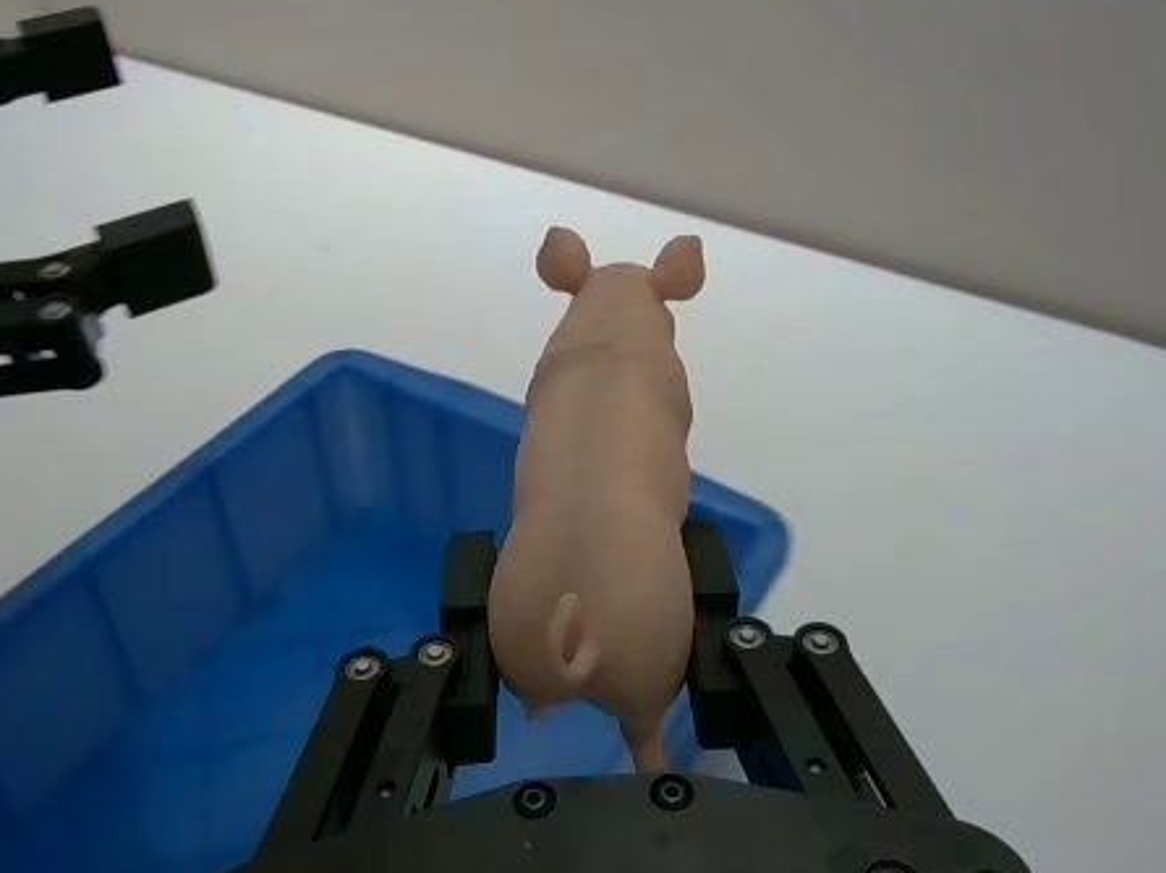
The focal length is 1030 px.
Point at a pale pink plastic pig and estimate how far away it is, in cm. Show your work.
Position in the image: (599, 458)
Endpoints: (517, 498), (686, 504)
Size in the image = sqrt((686 - 517)**2 + (504 - 498)**2) = 169 px
Actual size ~ 2.7 cm
Distance = focal length * actual size / size in the image = 1030 * 2.7 / 169 = 16.5 cm
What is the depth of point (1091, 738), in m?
0.312
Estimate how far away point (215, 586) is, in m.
0.335
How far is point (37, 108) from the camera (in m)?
0.713
